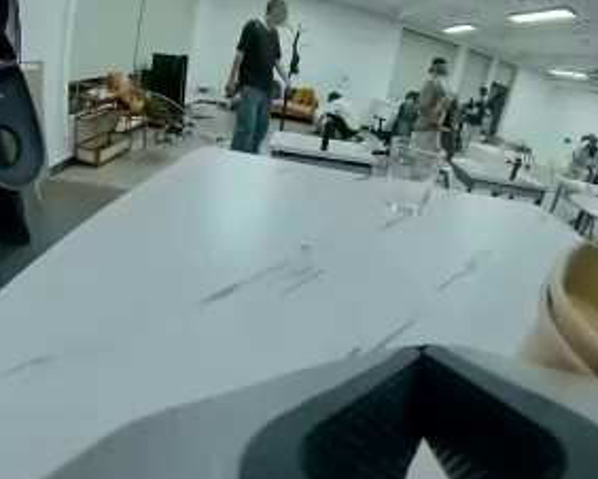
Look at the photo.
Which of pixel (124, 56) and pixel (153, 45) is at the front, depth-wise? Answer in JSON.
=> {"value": "pixel (124, 56)"}
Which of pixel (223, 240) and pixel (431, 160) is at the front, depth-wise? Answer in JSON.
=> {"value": "pixel (223, 240)"}
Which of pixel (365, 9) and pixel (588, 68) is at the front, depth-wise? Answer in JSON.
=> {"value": "pixel (588, 68)"}
